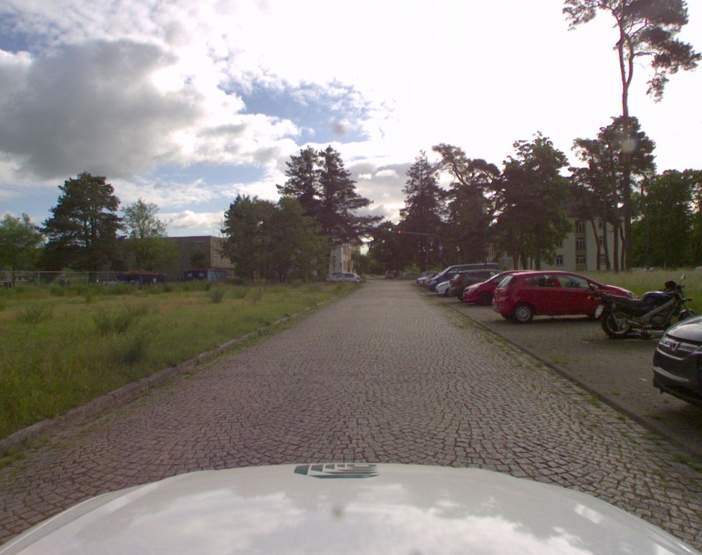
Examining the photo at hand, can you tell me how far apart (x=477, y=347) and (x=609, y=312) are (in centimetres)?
311

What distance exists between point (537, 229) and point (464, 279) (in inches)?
1860

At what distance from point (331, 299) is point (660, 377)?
24872 mm

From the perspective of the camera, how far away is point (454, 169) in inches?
2912

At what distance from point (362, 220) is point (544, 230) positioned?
26722mm

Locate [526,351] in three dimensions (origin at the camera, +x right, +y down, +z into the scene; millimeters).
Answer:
(3392, 1379, 9707)

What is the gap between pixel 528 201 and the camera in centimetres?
5558

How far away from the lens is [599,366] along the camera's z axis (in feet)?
26.4

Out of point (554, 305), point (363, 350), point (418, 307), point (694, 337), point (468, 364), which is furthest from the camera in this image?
point (418, 307)

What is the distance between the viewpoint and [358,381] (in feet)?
22.9

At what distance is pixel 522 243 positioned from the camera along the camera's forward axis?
74164 mm

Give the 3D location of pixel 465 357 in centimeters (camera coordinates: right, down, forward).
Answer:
(201, 134, 872)

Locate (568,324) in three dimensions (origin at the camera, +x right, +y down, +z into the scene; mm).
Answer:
(5815, 1227, 13532)

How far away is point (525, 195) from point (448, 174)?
11.0 meters

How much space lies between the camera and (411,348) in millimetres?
9605

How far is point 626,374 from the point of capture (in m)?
7.33

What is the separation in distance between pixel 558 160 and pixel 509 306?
58644 mm

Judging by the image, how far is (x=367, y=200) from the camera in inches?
3119

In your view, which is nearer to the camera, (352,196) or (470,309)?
(470,309)

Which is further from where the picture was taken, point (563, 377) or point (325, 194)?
point (325, 194)

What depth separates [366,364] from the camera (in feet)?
26.8

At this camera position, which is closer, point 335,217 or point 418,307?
point 418,307

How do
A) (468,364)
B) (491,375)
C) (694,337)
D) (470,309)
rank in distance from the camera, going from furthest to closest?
(470,309), (468,364), (491,375), (694,337)
